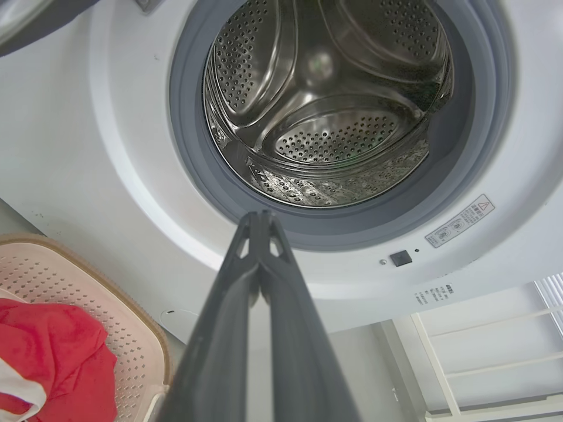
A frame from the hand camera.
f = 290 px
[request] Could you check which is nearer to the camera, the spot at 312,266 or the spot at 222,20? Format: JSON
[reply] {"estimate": "spot at 222,20"}
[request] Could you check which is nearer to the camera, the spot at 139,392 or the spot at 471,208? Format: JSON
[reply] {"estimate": "spot at 471,208"}
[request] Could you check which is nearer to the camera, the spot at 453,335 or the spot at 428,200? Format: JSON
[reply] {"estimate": "spot at 428,200"}
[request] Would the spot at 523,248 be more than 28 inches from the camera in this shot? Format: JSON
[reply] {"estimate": false}
